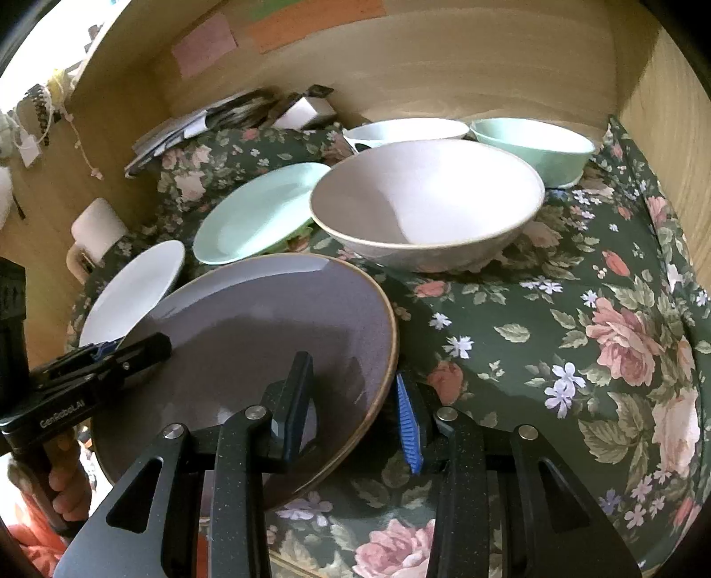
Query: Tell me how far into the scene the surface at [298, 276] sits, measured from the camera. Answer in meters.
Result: 0.173 meters
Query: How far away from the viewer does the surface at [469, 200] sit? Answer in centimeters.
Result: 19.5 centimeters
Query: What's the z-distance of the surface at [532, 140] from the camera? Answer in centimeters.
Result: 23.9 centimeters
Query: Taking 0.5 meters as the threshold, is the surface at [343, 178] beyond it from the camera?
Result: no
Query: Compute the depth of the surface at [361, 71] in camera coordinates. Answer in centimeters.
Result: 28.5 centimeters
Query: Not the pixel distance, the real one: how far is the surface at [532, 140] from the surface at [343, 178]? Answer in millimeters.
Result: 253 millimeters
